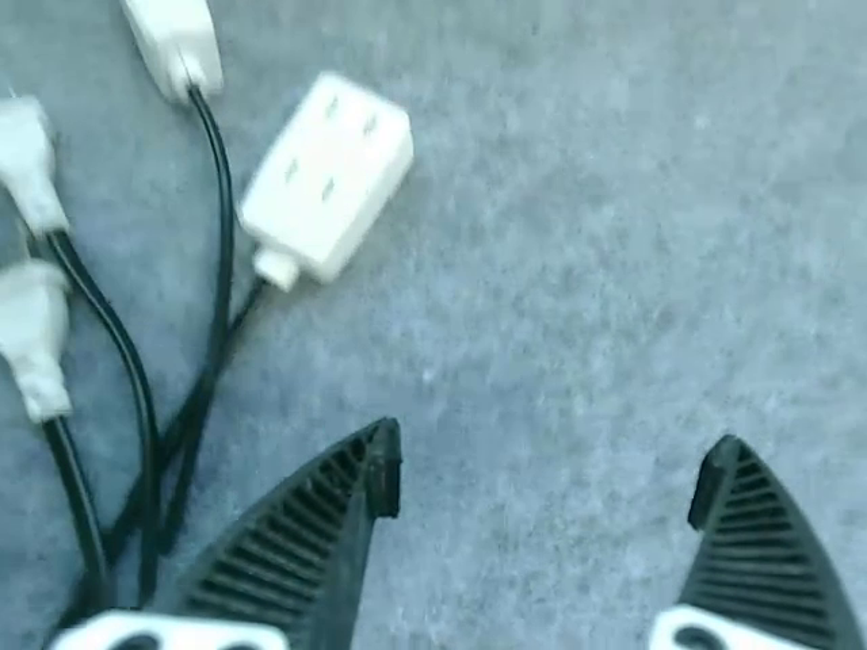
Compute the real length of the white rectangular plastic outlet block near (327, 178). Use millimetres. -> 58 millimeters
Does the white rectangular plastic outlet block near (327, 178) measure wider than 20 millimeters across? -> Yes
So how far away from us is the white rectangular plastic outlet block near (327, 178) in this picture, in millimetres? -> 161 millimeters
